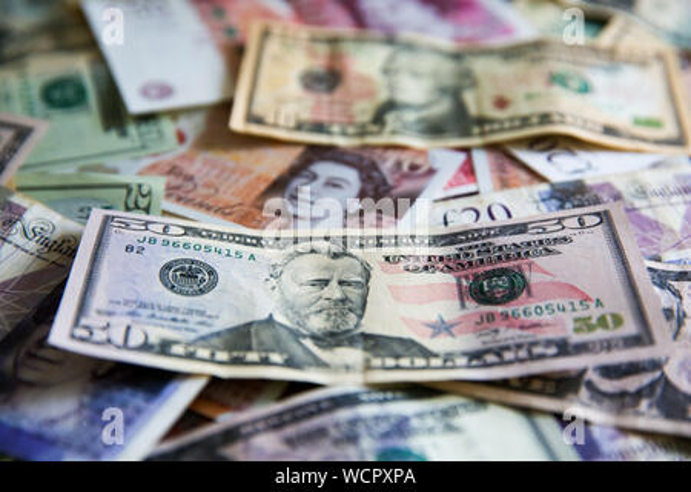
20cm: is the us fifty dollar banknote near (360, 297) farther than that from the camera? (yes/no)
Yes

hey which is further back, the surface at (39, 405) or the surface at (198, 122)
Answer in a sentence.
The surface at (198, 122) is the more distant one.

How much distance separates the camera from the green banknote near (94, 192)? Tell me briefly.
35.7cm, roughly.

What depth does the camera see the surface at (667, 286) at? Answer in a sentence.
I'd estimate 32.5cm.

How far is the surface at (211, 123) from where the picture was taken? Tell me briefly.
About 39.1cm.

